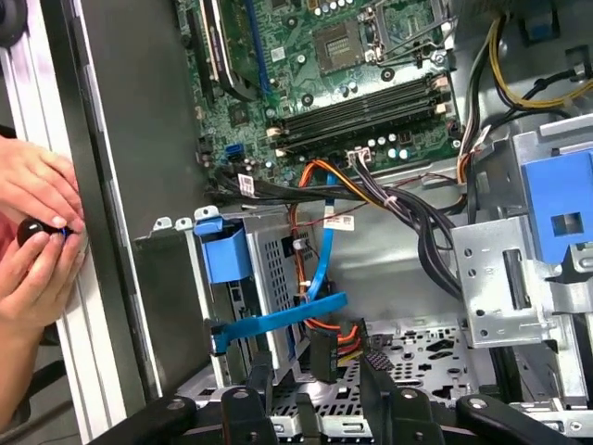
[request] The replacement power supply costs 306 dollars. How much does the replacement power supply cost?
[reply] The replacement power supply costs 306 dollars.
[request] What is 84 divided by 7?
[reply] 12
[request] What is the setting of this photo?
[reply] It looks down into an open metal computer case with its parts exposed.
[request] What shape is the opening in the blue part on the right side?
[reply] Roughly square
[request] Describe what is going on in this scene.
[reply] An open computer case shows a green circuit board, bundles of cables, and metal brackets with blue parts. At the left, a person's hands hold a small dark object near the edge of the case. Black gripper parts are visible along the bottom.
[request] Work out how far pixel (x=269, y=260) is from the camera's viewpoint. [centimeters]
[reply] 25.5 cm.
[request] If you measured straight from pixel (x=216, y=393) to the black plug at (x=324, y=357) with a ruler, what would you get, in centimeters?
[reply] 10.2 cm.
